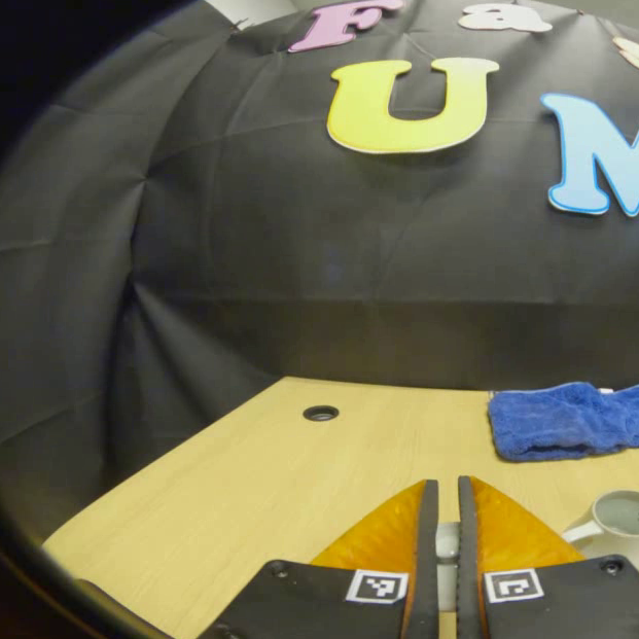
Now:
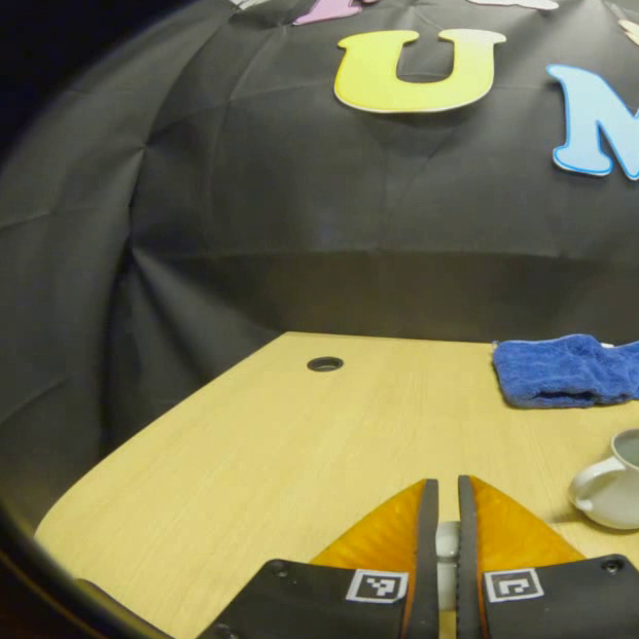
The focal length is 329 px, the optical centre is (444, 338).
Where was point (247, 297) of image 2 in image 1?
[246, 342]
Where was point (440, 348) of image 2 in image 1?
[437, 396]
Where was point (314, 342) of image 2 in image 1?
[312, 387]
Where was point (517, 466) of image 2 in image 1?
hidden
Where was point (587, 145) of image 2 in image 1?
[583, 182]
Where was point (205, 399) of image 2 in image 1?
[202, 446]
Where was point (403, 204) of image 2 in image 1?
[398, 251]
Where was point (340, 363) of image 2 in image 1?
[335, 412]
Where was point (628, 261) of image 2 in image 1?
[627, 302]
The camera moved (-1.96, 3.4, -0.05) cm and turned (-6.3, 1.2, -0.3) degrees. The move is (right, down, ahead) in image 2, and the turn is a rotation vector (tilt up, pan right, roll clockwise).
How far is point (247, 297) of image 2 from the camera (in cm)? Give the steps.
Match in image 1: (246, 342)
Lens distortion: too large to triangulate
Depth ≈ 59.5 cm
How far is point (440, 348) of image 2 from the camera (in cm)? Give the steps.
Match in image 1: (437, 396)
Lens distortion: too large to triangulate
Depth ≈ 61.6 cm
